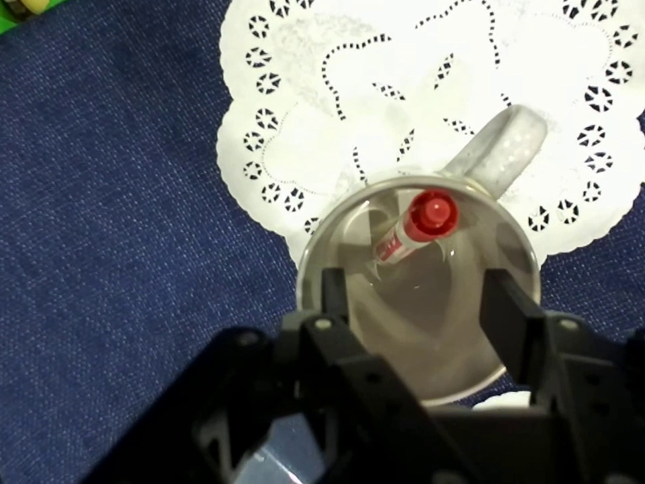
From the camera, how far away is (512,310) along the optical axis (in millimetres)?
140

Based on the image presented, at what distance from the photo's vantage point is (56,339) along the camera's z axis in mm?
336

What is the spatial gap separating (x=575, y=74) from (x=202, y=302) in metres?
0.26

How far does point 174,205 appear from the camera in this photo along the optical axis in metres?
0.31

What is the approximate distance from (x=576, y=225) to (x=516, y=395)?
0.11m

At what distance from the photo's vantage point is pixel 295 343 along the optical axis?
0.405 feet

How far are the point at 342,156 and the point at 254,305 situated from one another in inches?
4.34

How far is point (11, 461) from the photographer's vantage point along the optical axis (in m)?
0.36

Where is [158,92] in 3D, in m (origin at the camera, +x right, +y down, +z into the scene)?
(-0.099, -0.091, 0.300)

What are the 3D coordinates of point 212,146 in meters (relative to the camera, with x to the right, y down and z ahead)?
(-0.067, -0.059, 0.303)

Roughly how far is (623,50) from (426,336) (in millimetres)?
191

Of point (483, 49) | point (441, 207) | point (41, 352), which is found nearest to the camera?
point (441, 207)

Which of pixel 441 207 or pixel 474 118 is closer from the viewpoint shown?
pixel 441 207

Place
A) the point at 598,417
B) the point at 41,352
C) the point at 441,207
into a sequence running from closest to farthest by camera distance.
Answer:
the point at 598,417 < the point at 441,207 < the point at 41,352

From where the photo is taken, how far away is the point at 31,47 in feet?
0.99

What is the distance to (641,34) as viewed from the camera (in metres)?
0.26

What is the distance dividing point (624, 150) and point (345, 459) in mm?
262

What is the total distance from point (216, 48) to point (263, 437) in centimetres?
24.2

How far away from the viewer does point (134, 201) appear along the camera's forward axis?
1.030 feet

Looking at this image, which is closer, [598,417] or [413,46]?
[598,417]

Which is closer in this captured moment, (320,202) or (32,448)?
(320,202)

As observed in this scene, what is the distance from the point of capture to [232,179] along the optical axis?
0.30 meters

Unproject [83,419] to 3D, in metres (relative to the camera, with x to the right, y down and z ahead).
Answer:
(-0.167, 0.124, 0.345)
